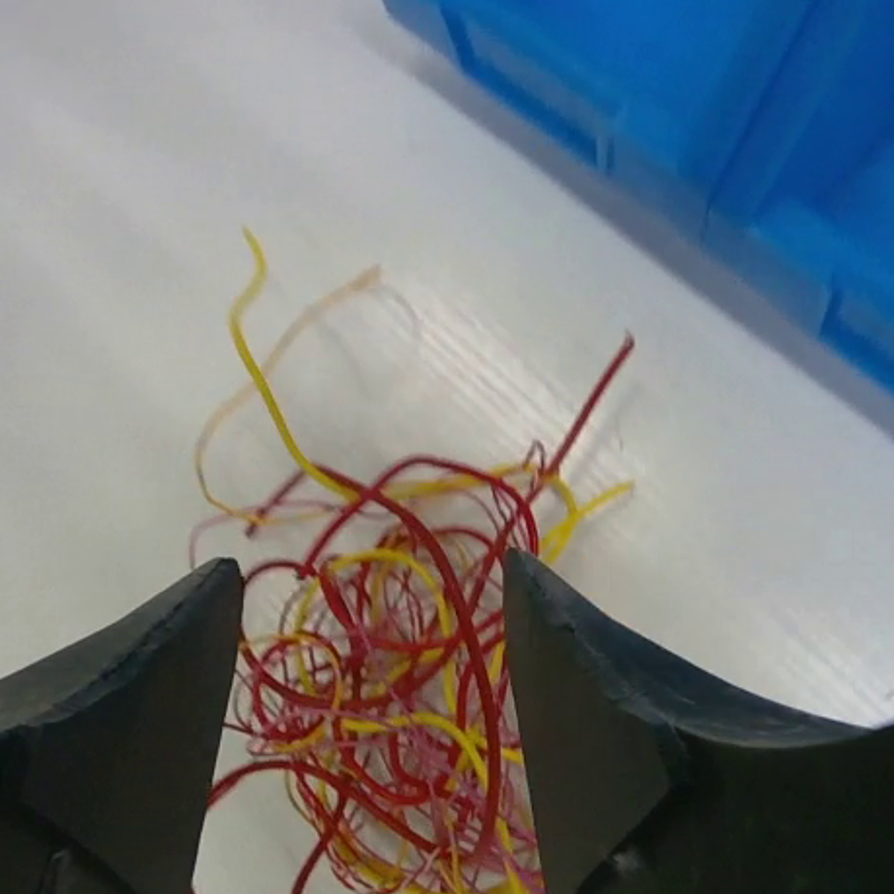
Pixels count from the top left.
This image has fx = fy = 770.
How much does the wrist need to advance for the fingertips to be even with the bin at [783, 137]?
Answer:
11.3 centimetres ahead.
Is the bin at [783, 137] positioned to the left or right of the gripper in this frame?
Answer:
The bin at [783, 137]? right.
